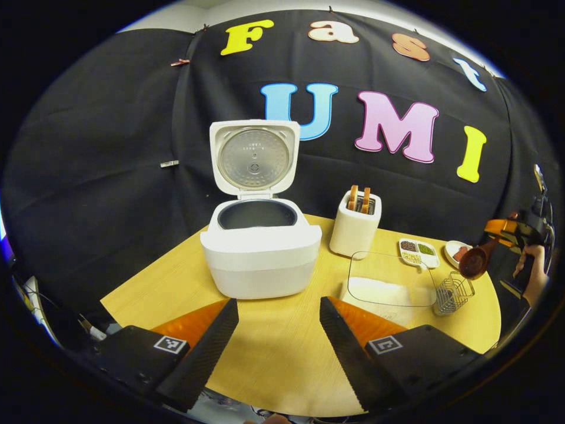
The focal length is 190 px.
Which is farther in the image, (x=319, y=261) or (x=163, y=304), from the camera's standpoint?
(x=319, y=261)

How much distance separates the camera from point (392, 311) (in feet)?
1.003

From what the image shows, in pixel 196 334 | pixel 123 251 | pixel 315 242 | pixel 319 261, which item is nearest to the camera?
pixel 196 334

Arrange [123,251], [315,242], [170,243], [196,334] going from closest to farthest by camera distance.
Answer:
[196,334] → [315,242] → [123,251] → [170,243]

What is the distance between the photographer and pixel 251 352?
9.77 inches

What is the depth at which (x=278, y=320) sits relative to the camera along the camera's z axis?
0.327 metres

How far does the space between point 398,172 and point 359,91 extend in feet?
1.323

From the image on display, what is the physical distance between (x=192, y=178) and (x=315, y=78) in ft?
2.659

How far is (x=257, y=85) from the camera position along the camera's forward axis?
663 mm

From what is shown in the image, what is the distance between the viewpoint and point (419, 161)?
0.581m

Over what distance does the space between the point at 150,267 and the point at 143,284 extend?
80 mm

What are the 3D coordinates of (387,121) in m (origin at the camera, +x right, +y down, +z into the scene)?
(0.411, -0.401, 0.572)

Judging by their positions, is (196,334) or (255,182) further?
(255,182)

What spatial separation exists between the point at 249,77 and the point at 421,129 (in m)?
0.788

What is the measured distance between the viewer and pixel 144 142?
0.662m

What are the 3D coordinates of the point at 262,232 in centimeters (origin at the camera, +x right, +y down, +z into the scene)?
(-3.3, 4.0, 31.7)

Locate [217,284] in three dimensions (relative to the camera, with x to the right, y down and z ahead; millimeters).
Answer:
(-132, 168, 342)

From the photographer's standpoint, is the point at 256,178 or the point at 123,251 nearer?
the point at 256,178

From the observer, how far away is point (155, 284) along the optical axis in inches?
14.86

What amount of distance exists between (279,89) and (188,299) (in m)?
0.905

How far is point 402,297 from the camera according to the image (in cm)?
35.1

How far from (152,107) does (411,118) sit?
3.781 feet

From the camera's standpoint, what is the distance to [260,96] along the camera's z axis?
685 mm
